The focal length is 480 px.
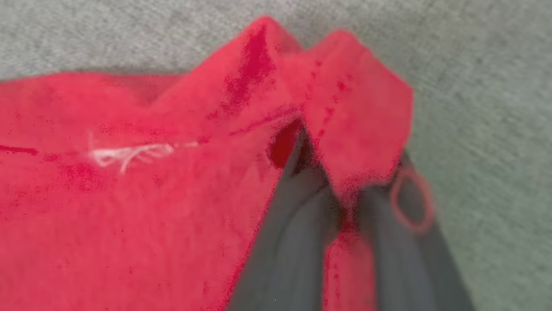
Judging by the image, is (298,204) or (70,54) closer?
(298,204)

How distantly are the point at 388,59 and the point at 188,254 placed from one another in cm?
6.3

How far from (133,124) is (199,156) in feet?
0.052

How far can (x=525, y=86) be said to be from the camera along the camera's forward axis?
99mm

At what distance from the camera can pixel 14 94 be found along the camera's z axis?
0.116 metres

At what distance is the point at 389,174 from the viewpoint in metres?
0.077

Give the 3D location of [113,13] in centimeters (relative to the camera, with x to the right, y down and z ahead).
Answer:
(-3.8, -3.4, 11.3)

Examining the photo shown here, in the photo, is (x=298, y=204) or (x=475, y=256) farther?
(x=475, y=256)

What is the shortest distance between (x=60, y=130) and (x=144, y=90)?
0.81 inches

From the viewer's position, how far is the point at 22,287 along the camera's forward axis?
0.408 feet

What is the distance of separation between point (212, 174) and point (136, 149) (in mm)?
18

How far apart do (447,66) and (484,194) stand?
3.1 cm

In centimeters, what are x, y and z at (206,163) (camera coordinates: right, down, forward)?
(-1.5, 0.1, 10.7)

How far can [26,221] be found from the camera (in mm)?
121

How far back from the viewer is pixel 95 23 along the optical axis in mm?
114

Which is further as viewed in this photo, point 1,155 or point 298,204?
point 1,155

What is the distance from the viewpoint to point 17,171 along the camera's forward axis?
118mm

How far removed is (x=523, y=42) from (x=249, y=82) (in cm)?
6.2

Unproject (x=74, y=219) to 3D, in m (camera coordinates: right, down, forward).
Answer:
(-0.046, 0.014, 0.118)

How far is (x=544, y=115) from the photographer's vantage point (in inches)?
3.93

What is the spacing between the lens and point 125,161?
4.39 inches
